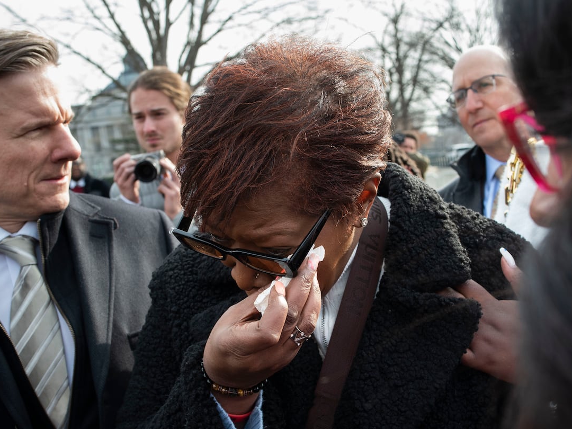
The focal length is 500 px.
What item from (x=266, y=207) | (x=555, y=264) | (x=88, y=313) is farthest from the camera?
(x=88, y=313)

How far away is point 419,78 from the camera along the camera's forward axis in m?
23.0

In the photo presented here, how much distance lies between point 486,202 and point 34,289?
3.18m

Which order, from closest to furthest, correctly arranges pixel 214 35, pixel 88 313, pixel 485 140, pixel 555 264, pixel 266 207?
pixel 555 264 → pixel 266 207 → pixel 88 313 → pixel 485 140 → pixel 214 35

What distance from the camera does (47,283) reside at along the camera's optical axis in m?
2.08

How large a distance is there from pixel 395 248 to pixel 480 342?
0.37 meters

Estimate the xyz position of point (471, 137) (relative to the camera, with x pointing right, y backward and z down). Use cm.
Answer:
(139, -383, -58)

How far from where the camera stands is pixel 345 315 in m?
1.56

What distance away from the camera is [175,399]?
1528 mm

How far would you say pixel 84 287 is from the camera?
2.11m

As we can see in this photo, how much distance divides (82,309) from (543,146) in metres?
1.89

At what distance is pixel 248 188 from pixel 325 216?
250 millimetres

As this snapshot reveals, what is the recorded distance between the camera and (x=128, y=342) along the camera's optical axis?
2.19m

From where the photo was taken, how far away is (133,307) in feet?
7.55

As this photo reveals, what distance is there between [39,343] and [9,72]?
3.91 ft

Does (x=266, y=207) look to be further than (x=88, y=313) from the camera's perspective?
No

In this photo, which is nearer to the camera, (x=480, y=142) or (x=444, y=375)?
(x=444, y=375)

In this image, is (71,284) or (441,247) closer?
(441,247)

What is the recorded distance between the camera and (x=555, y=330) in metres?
0.60

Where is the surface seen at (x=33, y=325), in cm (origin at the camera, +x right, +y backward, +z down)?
(-105, -200, 46)

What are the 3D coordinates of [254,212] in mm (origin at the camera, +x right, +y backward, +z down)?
(-92, -1433, -7)

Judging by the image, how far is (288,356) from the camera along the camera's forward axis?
142cm

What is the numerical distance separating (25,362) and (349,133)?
1.58 m
